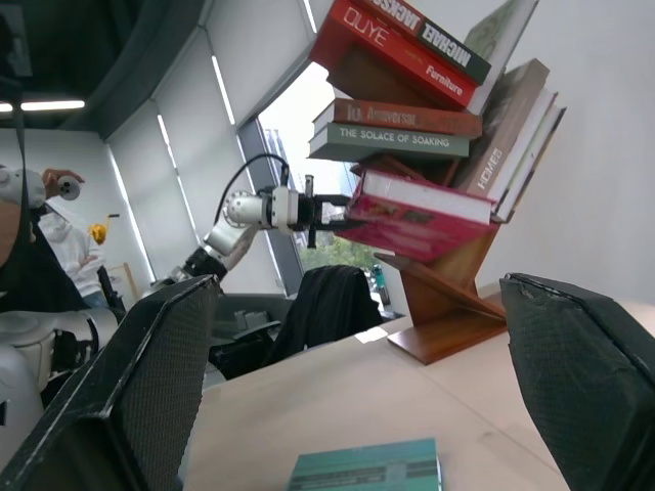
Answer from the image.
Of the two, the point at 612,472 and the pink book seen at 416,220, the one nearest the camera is the point at 612,472.
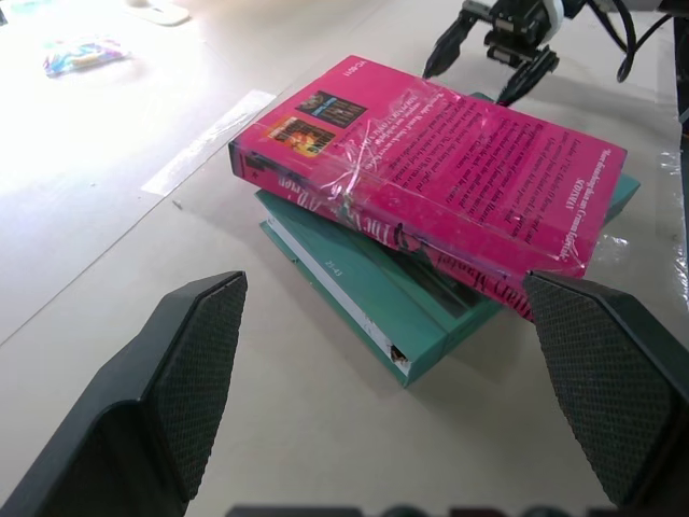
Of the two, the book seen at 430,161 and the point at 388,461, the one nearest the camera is the point at 388,461.
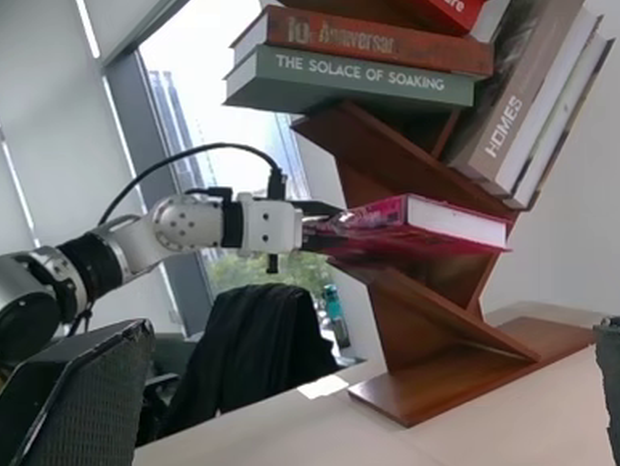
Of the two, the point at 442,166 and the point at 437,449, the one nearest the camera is the point at 437,449.
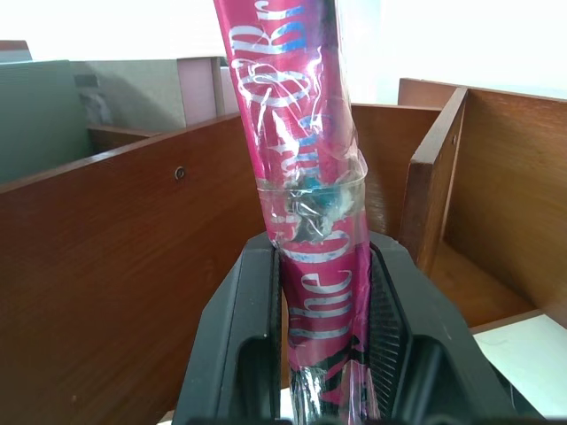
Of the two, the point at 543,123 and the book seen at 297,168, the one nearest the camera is the book seen at 297,168.
